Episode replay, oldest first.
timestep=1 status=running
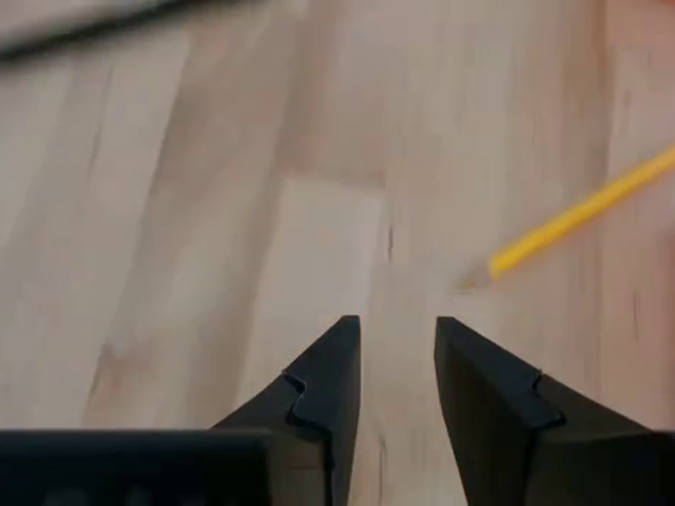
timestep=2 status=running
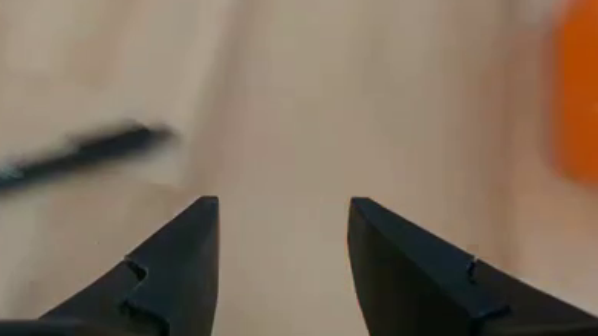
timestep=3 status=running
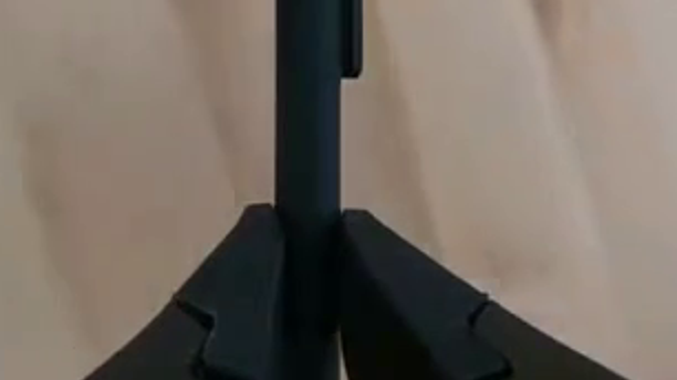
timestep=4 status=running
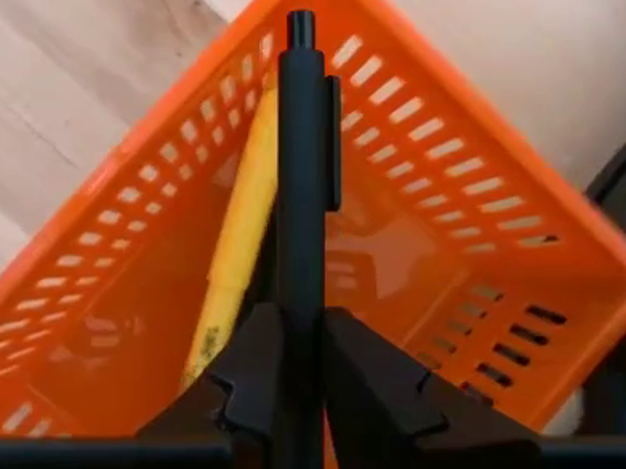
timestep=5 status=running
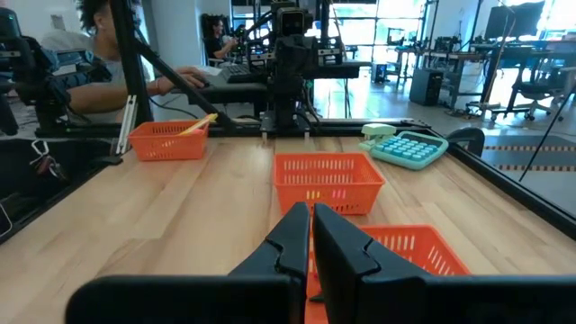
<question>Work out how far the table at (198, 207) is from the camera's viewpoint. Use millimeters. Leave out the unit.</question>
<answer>440</answer>
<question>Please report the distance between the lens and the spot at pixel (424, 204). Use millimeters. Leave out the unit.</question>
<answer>447</answer>
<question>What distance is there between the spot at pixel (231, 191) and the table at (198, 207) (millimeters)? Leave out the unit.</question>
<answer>65</answer>
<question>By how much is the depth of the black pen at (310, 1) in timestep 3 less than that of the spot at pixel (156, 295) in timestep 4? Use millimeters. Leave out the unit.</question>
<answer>58</answer>
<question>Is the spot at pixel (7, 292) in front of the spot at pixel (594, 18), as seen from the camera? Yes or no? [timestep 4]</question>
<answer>Yes.</answer>
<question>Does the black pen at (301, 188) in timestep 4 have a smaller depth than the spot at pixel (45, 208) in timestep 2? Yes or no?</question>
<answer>Yes.</answer>
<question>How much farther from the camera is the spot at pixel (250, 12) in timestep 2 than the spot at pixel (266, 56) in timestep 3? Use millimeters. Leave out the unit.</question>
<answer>55</answer>
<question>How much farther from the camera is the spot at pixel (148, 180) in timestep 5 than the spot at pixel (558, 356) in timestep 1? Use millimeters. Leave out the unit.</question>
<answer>350</answer>
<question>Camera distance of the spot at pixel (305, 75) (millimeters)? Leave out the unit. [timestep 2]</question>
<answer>223</answer>
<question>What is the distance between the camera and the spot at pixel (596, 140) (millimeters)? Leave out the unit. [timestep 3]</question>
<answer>202</answer>
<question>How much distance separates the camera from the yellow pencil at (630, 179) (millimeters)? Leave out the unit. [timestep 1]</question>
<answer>184</answer>
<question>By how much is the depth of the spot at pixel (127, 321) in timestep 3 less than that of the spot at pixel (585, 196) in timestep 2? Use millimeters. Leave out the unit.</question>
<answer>57</answer>
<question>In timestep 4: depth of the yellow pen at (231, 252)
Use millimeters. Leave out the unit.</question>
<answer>122</answer>
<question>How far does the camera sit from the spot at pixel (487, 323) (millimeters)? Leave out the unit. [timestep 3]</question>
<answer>75</answer>
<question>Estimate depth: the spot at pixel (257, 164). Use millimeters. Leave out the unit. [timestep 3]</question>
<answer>175</answer>
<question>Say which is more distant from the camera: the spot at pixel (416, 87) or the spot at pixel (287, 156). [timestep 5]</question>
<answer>spot at pixel (416, 87)</answer>
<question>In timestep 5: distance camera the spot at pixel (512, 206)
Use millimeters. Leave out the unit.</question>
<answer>444</answer>
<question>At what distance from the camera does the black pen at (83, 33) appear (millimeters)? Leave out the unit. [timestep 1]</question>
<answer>198</answer>
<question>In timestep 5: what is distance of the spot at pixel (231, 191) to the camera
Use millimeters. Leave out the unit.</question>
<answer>484</answer>
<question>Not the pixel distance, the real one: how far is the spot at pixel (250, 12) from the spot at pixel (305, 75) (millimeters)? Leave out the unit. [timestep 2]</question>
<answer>41</answer>
